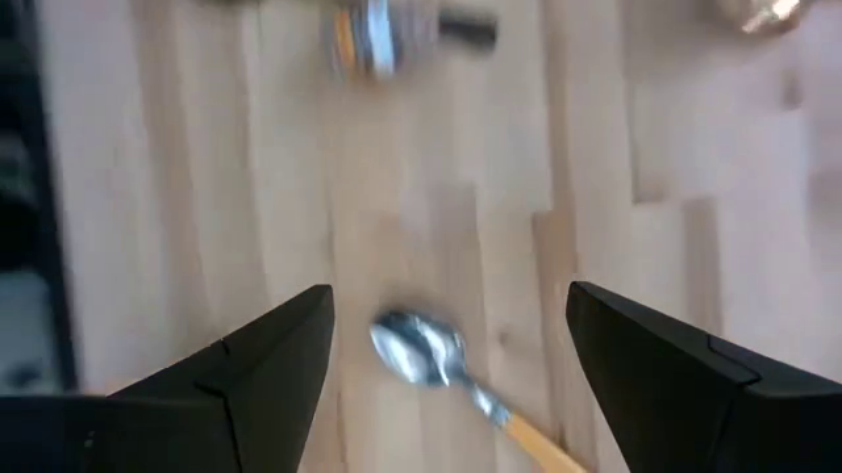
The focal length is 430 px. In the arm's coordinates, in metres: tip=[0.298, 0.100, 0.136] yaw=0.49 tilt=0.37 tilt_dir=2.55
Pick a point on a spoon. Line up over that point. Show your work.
Spoon: pixel (419, 346)
Spot straight below the gripper: (482, 256)
Error right in the image ≈ -0.035 m
Error up in the image ≈ -0.051 m
Image right, in the arm's axes = (cos(yaw), sin(yaw)) = (cos(0.49), sin(0.49)) = (0.882, 0.471)
Image up, in the arm's axes = (-sin(yaw), cos(yaw)) = (-0.471, 0.882)
Move = error right · image right + error up · image up = -0.035 · (0.882, 0.471) + (-0.051) · (-0.471, 0.882) = (-0.007, -0.061) m
New position = tip + move = (0.298, 0.100) + (-0.007, -0.061) = (0.291, 0.039) m
Length of the move = √((-0.007)² + (-0.061)²) = 0.061 m
Already lined up (within 0.02 m)? 0.061 ≥ 0.02, so no
